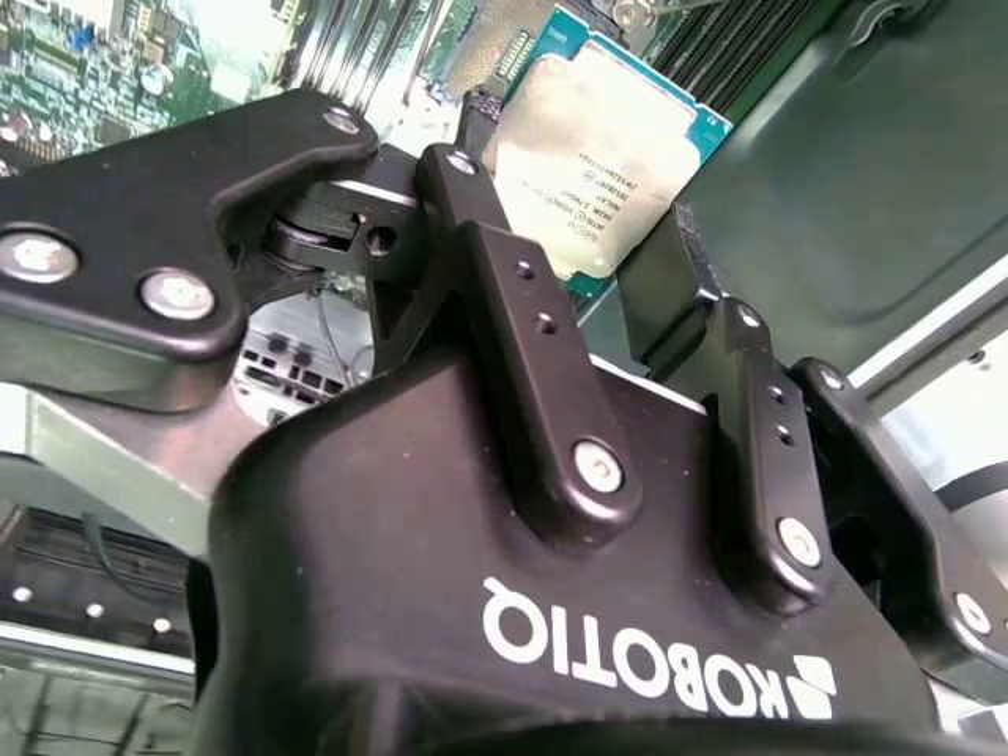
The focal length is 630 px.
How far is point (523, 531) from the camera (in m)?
0.061
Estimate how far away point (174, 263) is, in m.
0.061
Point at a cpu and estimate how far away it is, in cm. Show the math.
Pixel: (618, 159)
Edges: (506, 102), (662, 214)
Span in pixels = √((662 - 506)² + (214 - 102)²) = 192 px
Real span ≈ 4.0 cm
Depth = focal length × real span / span in pixels = 630 × 4.0 / 192 = 13.1 cm
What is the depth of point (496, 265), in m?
0.078
